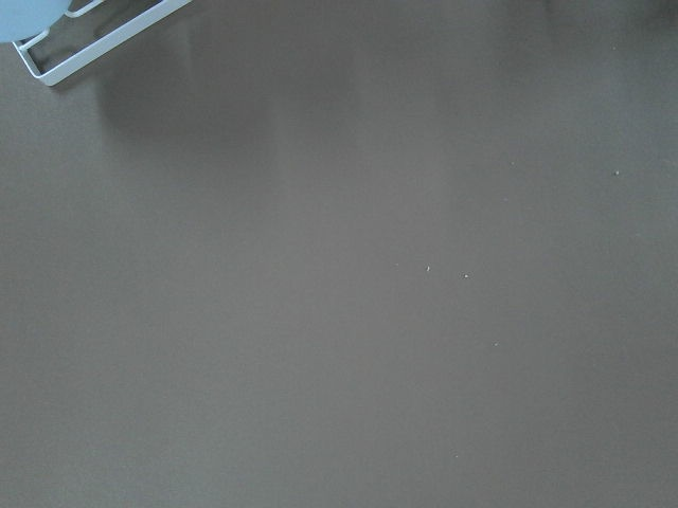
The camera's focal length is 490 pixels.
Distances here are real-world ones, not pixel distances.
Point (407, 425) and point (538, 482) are 9.9 centimeters apart.
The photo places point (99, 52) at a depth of 34.4 centimeters.
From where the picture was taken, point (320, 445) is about 33.8 centimeters away.
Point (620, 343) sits 34.4 centimeters from the camera.
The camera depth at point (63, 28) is 34.6 centimeters.
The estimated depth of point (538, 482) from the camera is 33.9 centimeters.
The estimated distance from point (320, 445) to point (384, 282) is 12.0 centimeters.
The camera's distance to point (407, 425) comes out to 33.9 centimeters.
